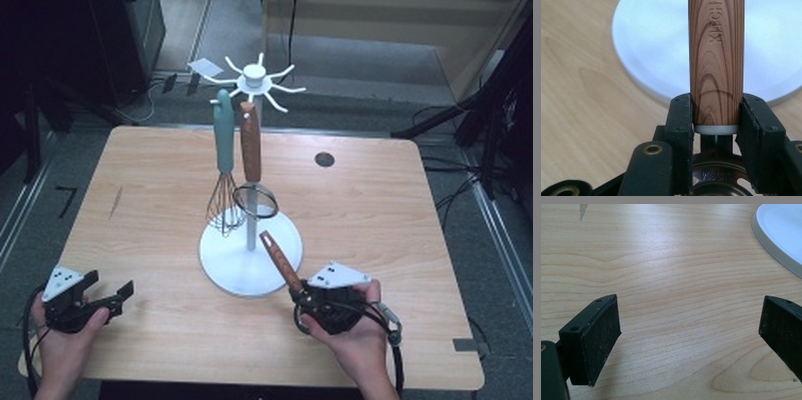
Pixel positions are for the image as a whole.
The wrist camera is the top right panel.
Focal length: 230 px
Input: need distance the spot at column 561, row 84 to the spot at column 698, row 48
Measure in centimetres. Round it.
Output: 16
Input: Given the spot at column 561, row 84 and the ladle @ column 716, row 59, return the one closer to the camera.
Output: ladle @ column 716, row 59
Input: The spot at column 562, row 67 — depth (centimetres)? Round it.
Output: 23
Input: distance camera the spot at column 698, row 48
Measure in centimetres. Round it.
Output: 9
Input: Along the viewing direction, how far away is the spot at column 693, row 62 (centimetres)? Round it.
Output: 10
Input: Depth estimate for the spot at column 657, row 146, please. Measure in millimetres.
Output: 74
